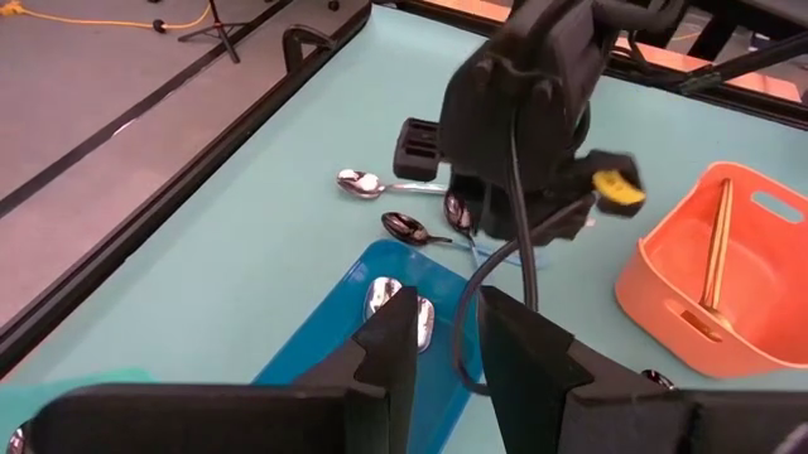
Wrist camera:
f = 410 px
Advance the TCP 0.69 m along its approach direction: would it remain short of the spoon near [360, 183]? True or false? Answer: False.
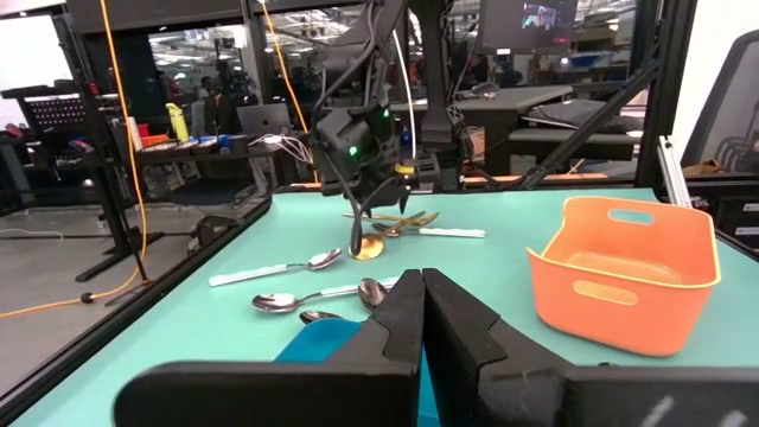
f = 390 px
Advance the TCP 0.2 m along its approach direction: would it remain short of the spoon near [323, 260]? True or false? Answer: True.
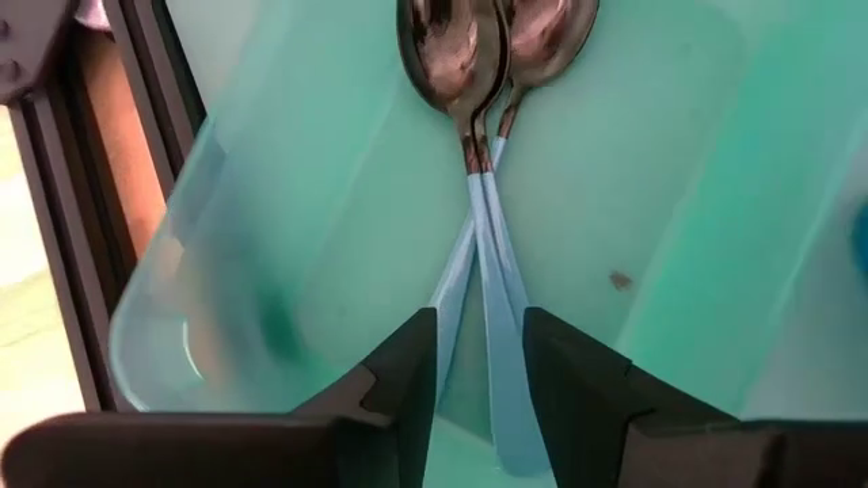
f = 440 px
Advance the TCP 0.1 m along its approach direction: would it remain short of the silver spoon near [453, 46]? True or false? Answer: False.
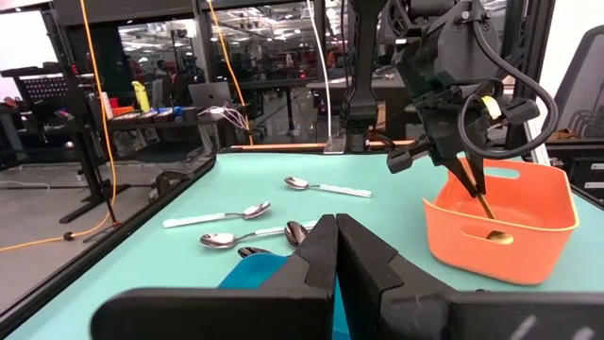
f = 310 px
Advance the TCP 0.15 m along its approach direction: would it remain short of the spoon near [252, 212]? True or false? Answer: True.
